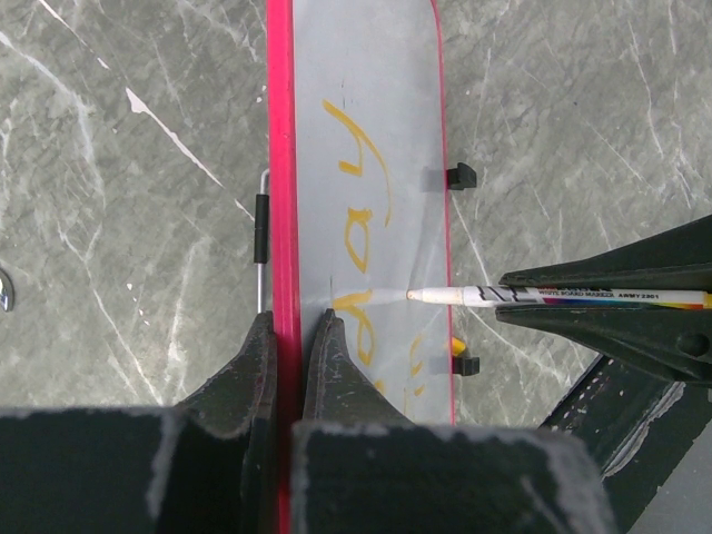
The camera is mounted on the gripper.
The spot at (244,31) is at a depth of 37.1 cm.
The camera is separated from the spot at (582,91) by 45.1 cm.
Measured from the camera, the farther of the spot at (624,481) and the spot at (1,49) is the spot at (624,481).
